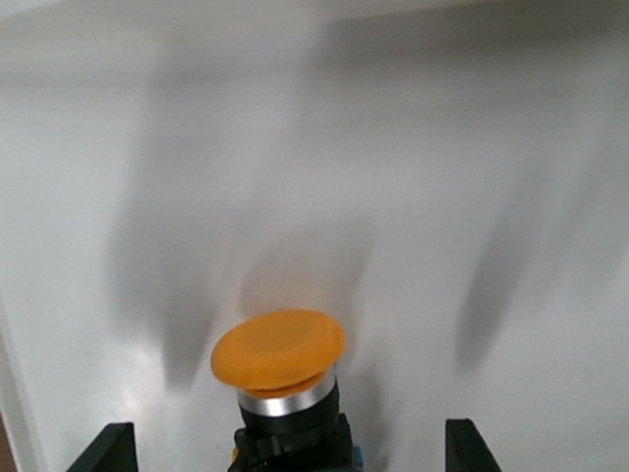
Input: Where along the depth axis is the orange-capped button at (x=282, y=384), counting from the camera? Report lengths in mm.
Output: 133 millimeters
Input: Tell me how far into the scene point (x=138, y=442) sits, measured from the camera. Report lengths in mm.
Output: 173 millimeters
Input: Find which of point (x=278, y=3) and point (x=476, y=177) lies farther from the camera.
Output: point (x=476, y=177)
Input: how far away is point (x=572, y=71) from the camera in this shot
Report lengths in mm.
Output: 150 millimeters
Input: What's the depth to point (x=556, y=323)? Report lengths in mm.
Output: 167 millimeters
Input: In this picture, how far from the camera is point (x=205, y=107)? Report lengths in mm.
Output: 149 millimeters
Input: Depth reading at point (x=193, y=182)? Report lengths in mm.
Output: 154 millimeters
